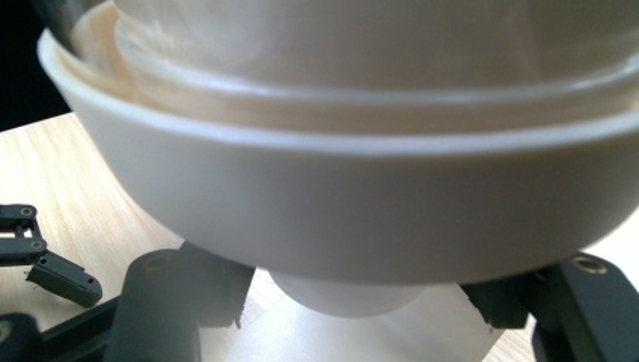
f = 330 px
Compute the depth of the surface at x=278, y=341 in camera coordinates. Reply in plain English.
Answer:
Roughly 18.4 centimeters from the viewpoint.
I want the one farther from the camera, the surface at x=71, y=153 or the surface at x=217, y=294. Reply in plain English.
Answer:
The more distant is the surface at x=71, y=153.
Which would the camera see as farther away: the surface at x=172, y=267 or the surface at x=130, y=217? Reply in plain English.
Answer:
The farther one is the surface at x=130, y=217.
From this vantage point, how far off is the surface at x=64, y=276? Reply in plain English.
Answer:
It's 19.3 centimeters away.
